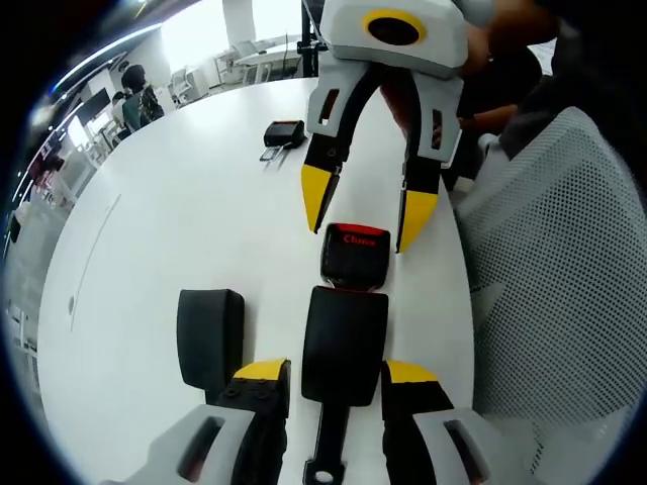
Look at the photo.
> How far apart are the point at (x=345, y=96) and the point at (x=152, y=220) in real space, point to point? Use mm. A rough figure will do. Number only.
277
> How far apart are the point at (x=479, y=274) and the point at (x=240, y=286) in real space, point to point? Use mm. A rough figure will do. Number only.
224
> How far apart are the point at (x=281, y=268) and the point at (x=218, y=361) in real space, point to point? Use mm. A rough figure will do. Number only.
92
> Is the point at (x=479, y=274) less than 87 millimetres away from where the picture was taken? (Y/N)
N
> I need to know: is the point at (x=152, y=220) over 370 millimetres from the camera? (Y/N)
N
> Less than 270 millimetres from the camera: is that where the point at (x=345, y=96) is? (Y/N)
Y
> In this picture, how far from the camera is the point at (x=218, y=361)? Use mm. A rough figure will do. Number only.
119
